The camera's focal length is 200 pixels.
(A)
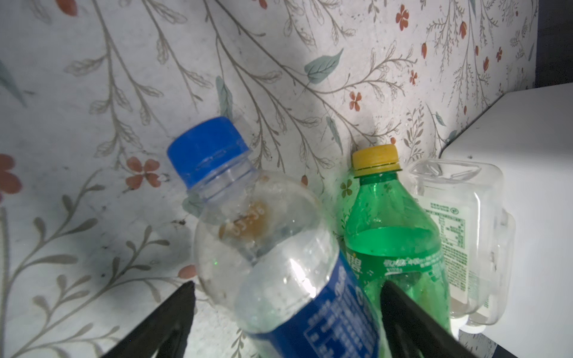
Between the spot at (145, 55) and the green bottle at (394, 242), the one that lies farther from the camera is the green bottle at (394, 242).
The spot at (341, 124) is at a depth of 14.7 cm.
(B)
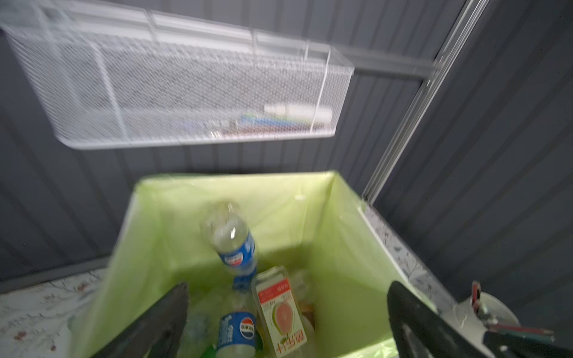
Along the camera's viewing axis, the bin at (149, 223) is 24.5 cm out.
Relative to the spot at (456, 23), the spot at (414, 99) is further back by 11.3 cm.
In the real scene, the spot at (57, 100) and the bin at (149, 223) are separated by 14.5 cm, point to point.
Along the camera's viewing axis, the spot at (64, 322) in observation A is 8.7 cm out.
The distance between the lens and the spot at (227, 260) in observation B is 30.9 cm.
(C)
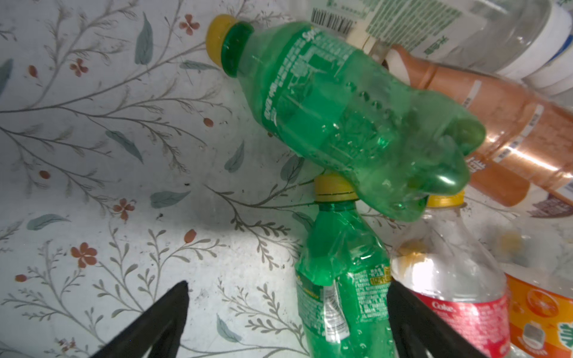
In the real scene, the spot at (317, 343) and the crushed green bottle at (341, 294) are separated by 3.5 cm, point to point.
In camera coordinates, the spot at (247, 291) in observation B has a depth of 34.1 cm.
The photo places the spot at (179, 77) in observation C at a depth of 15.3 cm.
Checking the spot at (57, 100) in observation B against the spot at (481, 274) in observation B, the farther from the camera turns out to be the spot at (481, 274) in observation B.
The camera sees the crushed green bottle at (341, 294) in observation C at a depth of 11.9 cm.
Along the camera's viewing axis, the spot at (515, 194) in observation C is 11.8 cm out.
